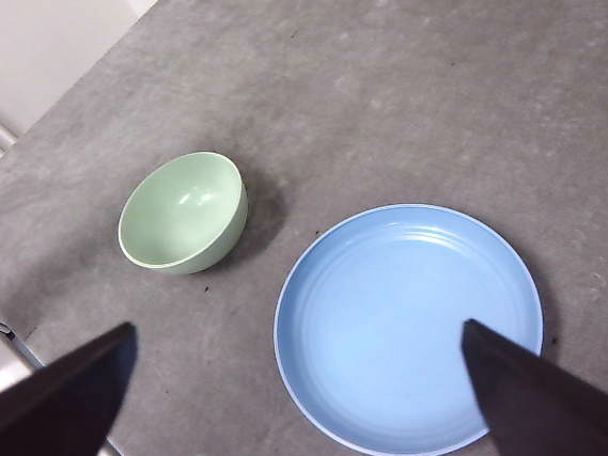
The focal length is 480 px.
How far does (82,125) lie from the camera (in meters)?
0.71

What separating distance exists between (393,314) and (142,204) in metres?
0.30

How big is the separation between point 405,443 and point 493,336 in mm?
259

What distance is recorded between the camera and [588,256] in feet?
1.22

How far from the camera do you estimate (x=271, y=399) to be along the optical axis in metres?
0.39

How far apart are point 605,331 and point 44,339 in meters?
0.51

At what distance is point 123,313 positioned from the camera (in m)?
0.49

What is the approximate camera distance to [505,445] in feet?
0.34

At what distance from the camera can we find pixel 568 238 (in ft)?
1.25

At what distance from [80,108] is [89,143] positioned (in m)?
0.10

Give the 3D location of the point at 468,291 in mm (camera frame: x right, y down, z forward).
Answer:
(130, 50, 383)

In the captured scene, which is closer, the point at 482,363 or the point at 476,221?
the point at 482,363

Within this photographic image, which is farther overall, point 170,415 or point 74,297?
point 74,297

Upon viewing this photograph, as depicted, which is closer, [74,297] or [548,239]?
[548,239]

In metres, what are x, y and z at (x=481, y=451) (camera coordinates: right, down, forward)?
(0.119, 0.150, 0.328)

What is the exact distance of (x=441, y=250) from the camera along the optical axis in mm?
407

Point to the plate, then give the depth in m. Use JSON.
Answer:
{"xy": [409, 329], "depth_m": 0.382}

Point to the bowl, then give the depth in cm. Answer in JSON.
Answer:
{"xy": [185, 210], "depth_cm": 54.1}

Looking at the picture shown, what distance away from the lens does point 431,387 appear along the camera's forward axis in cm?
35.5
